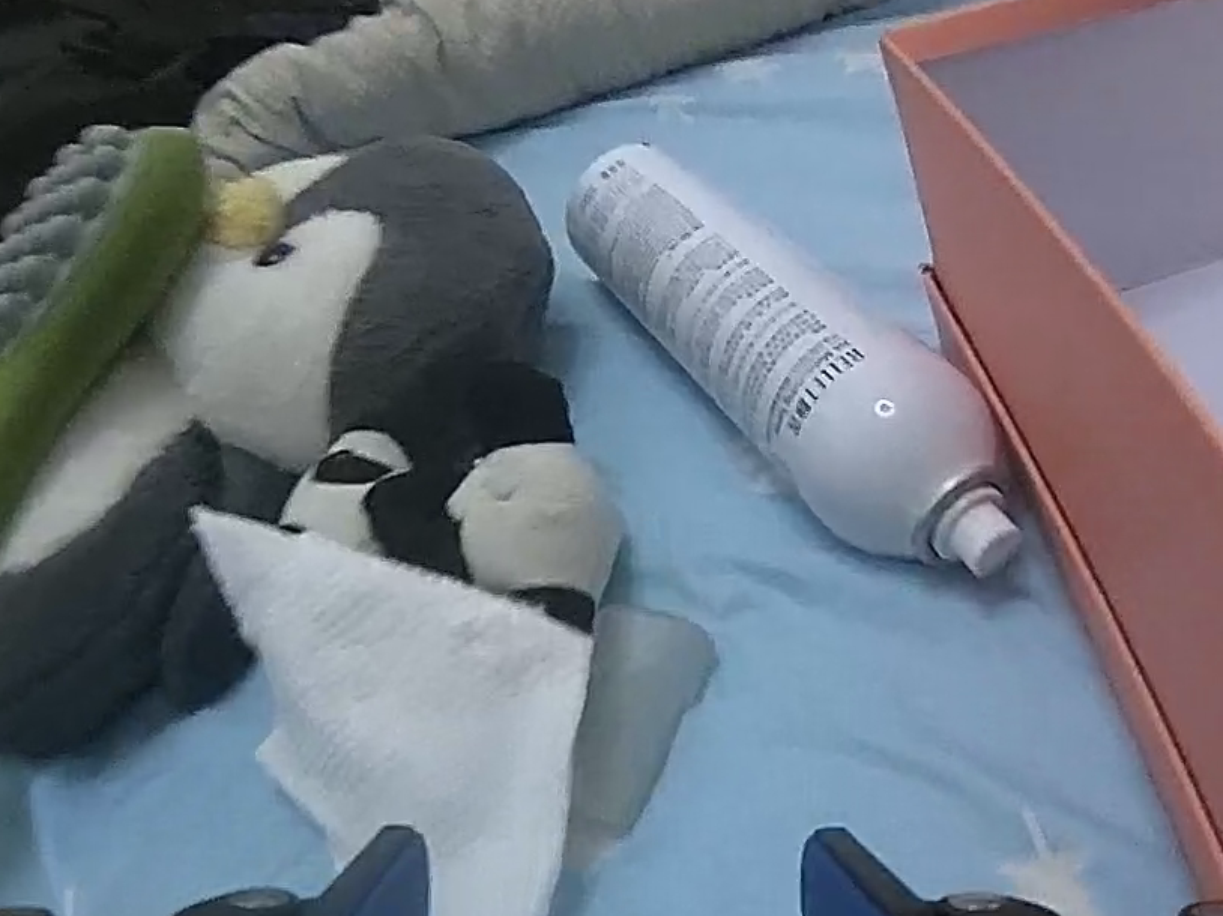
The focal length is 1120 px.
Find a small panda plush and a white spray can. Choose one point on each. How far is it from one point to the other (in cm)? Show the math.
Small panda plush: pixel (442, 512), depth ~ 33.6 cm
White spray can: pixel (789, 364), depth ~ 31.8 cm
Offset across the image ~ 11.1 cm
Depth offset = 33.6 - 31.8 = 1.8 cm
Total distance = sqrt(offset across the image**2 + depth offset**2) = sqrt(11.1**2 + 1.8**2) = 11.2 cm
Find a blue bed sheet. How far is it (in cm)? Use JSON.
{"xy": [819, 709], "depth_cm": 29.7}
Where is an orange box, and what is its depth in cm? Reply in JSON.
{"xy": [1192, 499], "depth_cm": 17.6}
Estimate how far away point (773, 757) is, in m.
0.293
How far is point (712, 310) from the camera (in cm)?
34.9
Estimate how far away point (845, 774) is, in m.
0.282
